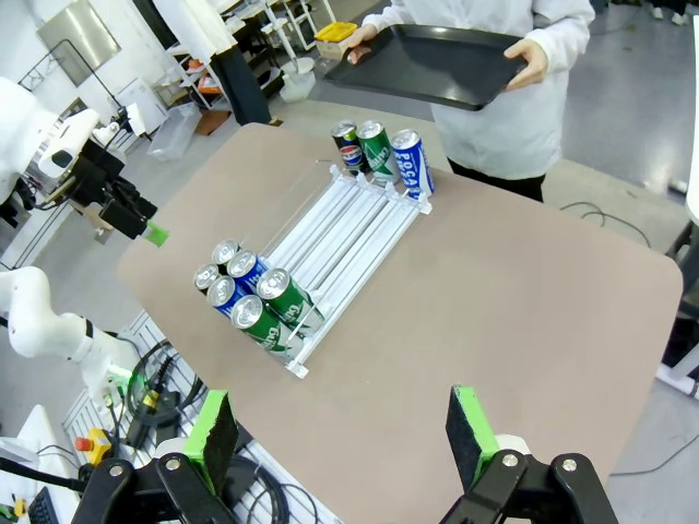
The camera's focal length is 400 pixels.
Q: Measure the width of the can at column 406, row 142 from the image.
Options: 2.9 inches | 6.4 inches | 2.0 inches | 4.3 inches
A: 2.0 inches
